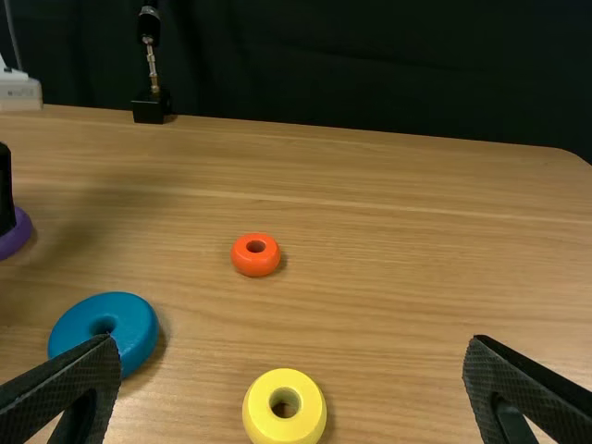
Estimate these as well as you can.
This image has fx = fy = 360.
Range to the spot at <51, 206>? -> Around 0.375 metres.
At what distance from the camera does the spot at <156, 43> appear? -> 0.552 metres from the camera.
Which is closest to the camera between the spot at <186, 222> and the spot at <106, 302>? -> The spot at <106, 302> is closer.
I'd like the distance from the camera to the spot at <166, 19>. -> The depth is 0.636 metres.
